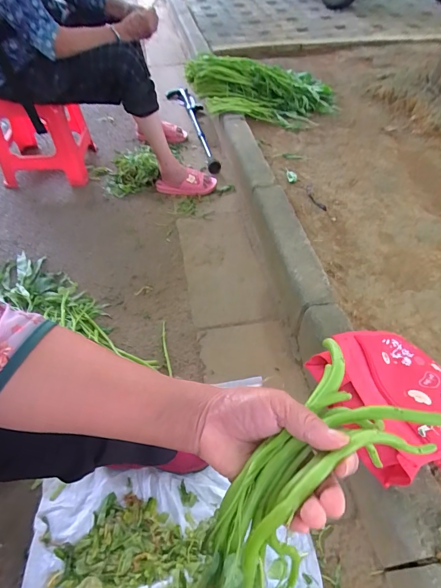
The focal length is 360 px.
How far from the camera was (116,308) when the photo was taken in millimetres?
973

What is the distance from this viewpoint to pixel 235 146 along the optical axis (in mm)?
1441

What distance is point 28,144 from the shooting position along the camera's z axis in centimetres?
148.4

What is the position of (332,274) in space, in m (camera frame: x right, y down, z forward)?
(0.285, -0.047, 0.925)

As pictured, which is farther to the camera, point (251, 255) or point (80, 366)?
point (251, 255)

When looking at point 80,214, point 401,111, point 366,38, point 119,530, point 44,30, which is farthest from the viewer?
point 366,38

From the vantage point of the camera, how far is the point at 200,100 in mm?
1680

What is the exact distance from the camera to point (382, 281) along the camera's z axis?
930 millimetres

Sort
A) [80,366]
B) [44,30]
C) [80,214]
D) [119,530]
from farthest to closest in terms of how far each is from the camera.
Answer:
1. [80,214]
2. [44,30]
3. [119,530]
4. [80,366]

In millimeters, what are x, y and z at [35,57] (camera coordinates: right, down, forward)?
(-506, -644, 1033)

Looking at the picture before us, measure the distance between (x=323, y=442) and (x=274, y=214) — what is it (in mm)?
870

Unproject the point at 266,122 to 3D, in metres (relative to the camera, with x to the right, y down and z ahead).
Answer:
(0.186, -0.681, 1.500)

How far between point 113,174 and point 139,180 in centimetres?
12.4

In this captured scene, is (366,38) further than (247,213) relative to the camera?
Yes

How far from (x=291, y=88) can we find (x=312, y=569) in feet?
5.516

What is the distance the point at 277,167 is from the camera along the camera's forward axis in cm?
128.2

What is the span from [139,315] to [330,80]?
1.634 metres

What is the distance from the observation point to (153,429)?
28.4cm

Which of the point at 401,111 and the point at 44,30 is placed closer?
the point at 44,30

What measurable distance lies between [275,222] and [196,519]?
2.502 ft

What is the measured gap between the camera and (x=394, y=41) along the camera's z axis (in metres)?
2.239

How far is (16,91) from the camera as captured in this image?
1106 millimetres
